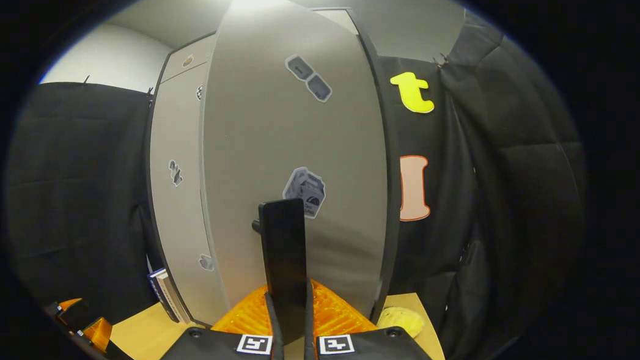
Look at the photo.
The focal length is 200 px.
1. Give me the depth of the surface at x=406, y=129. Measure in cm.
Maybe 29.8 cm.
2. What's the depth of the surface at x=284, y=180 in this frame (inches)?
About 4.8 in from the camera.
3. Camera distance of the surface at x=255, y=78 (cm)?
Close to 11.6 cm.
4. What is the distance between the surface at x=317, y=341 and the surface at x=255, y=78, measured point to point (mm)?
About 175 mm.
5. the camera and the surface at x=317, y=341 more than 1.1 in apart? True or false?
true
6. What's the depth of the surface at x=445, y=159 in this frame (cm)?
The camera is 29.1 cm from the surface at x=445, y=159.
